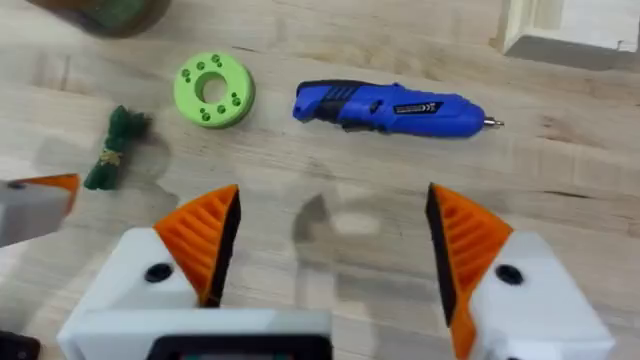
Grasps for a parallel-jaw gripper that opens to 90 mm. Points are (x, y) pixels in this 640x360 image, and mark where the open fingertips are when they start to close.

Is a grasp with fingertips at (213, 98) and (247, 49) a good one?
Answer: Yes

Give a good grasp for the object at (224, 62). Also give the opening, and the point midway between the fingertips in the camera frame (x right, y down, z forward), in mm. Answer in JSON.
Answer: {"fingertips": [[191, 135], [216, 88]], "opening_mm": 63, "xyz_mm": [-142, -74, 430]}

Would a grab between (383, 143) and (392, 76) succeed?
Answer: Yes

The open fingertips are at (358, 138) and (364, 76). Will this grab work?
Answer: Yes

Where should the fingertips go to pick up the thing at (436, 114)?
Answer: [[382, 142], [388, 77]]

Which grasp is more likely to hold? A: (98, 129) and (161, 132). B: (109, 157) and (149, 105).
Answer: A

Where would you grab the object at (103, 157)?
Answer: [[97, 143], [141, 157]]

